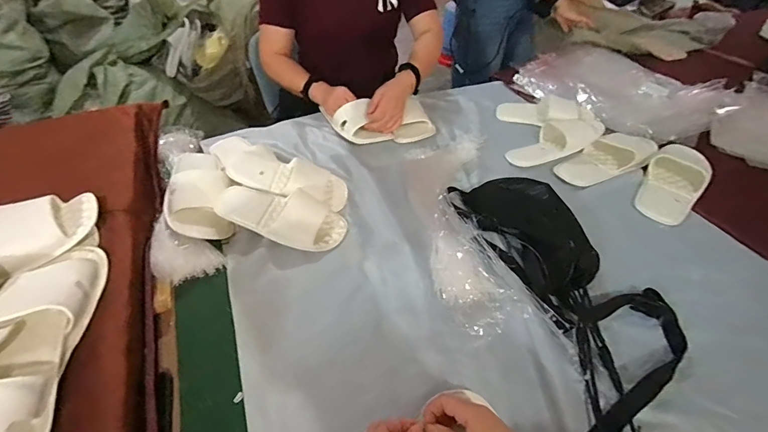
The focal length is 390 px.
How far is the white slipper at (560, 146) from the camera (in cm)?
95.3
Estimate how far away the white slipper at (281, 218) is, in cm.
73.0
